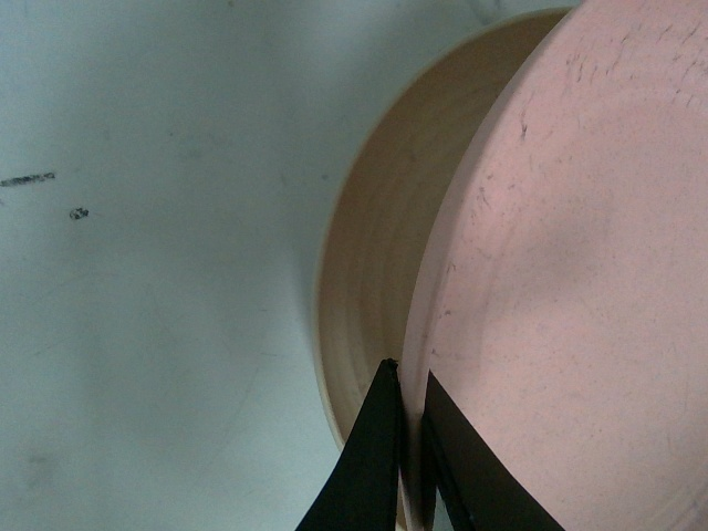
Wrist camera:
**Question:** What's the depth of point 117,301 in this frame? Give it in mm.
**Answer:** It's roughly 153 mm from the lens.

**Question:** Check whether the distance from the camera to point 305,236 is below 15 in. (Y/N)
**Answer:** Y

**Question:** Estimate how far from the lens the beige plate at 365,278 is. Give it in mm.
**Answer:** I'd estimate 162 mm.

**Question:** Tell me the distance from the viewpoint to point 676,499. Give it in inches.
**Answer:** Its depth is about 6.6 in.

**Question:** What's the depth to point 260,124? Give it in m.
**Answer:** It's 0.165 m away.

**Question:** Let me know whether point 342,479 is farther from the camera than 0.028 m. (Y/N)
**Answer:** Y

